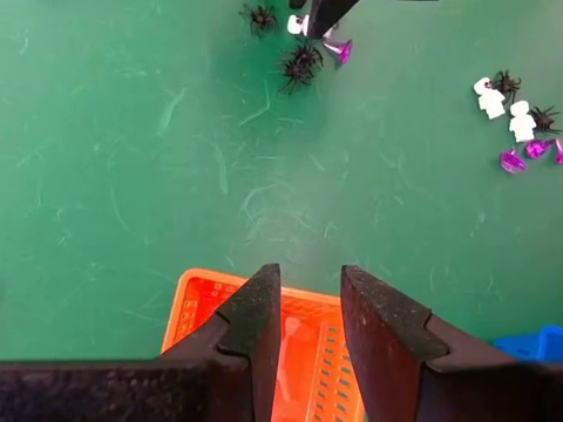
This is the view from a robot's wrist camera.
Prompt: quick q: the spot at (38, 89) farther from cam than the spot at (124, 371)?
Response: yes

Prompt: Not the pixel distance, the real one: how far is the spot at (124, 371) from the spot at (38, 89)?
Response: 28.9cm

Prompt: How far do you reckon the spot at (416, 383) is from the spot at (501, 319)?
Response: 28.7cm

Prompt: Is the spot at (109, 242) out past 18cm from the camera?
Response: yes

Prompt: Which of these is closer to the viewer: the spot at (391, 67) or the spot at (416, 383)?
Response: the spot at (416, 383)

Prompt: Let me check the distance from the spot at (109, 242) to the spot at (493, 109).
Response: 32.6cm

